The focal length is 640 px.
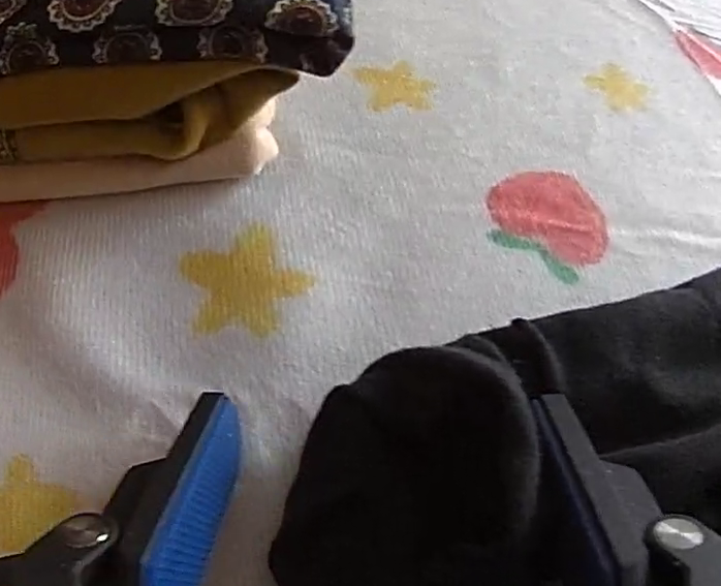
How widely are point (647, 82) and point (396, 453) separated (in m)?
0.17

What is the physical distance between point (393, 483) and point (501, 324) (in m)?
0.05

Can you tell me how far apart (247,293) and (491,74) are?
0.11 m

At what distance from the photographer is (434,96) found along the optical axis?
0.19 meters

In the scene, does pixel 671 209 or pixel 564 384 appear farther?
pixel 671 209

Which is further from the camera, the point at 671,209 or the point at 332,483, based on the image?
the point at 671,209

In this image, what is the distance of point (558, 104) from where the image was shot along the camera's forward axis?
0.632 ft

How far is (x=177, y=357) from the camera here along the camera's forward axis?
13.5cm

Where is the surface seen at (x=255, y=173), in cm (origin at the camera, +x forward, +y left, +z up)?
(16.3, 2.7, 3.1)

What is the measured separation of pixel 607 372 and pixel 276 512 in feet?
0.24

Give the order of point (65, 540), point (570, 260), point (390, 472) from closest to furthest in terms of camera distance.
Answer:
point (65, 540) → point (390, 472) → point (570, 260)

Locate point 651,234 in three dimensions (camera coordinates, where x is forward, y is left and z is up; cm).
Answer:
(16.6, -8.2, 1.6)

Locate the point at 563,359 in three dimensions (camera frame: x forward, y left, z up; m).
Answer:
(0.131, -0.043, -0.014)

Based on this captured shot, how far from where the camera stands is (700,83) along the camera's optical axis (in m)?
0.21

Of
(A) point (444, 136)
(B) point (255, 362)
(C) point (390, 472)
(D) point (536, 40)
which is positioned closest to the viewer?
(C) point (390, 472)

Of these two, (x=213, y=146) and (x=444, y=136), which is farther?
(x=444, y=136)

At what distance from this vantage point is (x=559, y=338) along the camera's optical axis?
134 millimetres

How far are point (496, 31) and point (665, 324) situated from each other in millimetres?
128

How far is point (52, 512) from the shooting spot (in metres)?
0.11

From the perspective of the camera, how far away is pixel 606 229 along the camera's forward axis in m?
0.17

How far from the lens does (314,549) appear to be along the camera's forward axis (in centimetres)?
10.9

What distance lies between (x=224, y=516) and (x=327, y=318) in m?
0.05

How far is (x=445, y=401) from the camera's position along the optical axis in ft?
0.36
